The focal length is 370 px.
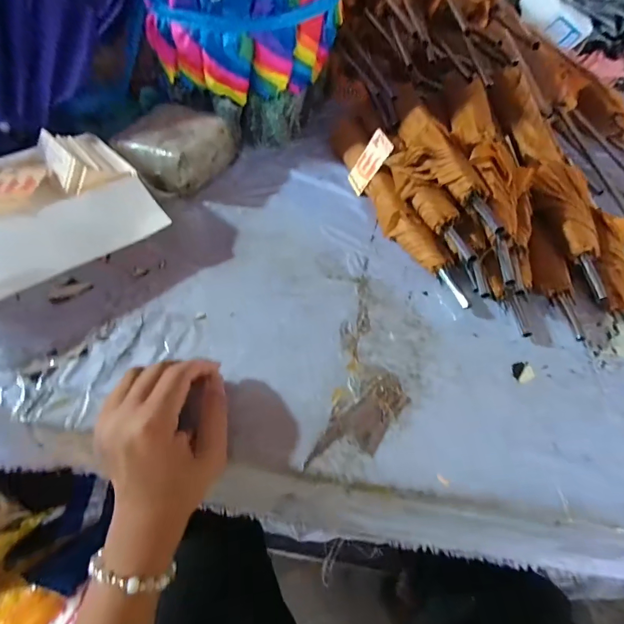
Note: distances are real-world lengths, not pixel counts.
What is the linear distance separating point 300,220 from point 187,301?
172mm

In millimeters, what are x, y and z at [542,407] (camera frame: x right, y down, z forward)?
(195, 81, 311)

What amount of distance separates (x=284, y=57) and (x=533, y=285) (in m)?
0.395

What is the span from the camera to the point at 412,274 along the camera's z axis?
1.309 feet

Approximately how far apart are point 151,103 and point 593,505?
0.672 m

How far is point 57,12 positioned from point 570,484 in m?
0.717

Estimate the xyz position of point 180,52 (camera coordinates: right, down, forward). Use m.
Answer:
(-0.162, -0.322, 0.455)

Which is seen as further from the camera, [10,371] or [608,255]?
[608,255]

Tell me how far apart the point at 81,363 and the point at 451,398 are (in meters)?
0.311

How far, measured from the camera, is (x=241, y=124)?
0.534m

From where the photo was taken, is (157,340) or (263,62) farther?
(263,62)

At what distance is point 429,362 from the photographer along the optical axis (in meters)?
0.331

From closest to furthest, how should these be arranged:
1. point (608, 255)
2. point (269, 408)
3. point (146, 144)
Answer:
point (269, 408) → point (608, 255) → point (146, 144)

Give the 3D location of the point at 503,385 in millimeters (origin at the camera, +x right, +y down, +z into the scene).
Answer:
(167, 64, 319)

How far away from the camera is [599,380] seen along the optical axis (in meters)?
0.330

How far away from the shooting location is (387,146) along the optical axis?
448 millimetres

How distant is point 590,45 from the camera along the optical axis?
75.3cm

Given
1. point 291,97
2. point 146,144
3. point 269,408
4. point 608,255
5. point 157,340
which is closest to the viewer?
point 269,408

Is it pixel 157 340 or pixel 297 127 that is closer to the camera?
pixel 157 340

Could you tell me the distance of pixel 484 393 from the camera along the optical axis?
310mm

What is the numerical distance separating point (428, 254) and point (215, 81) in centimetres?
33.9

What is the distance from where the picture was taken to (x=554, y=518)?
0.259m

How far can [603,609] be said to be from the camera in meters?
0.619
